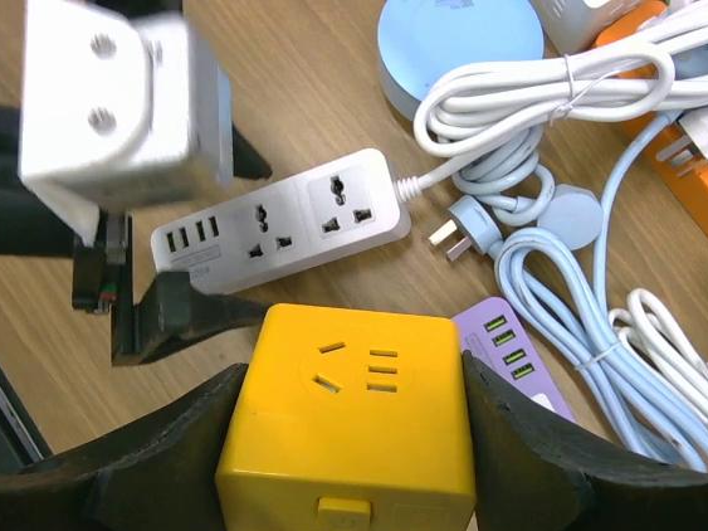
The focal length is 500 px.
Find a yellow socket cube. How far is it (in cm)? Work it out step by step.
Location: (351, 441)
Endpoints: (225, 440), (473, 462)
Apparent size = √((473 - 225)² + (462 - 440)²) = 249 px
True size ≈ 5.7 cm
Distance from the camera = focal length · true size / apparent size = 500 · 5.7 / 249 = 11.4 cm
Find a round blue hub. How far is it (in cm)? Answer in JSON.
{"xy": [458, 44], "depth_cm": 29.5}
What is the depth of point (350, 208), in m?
0.280
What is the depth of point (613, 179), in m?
0.284
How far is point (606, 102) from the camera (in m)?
0.252
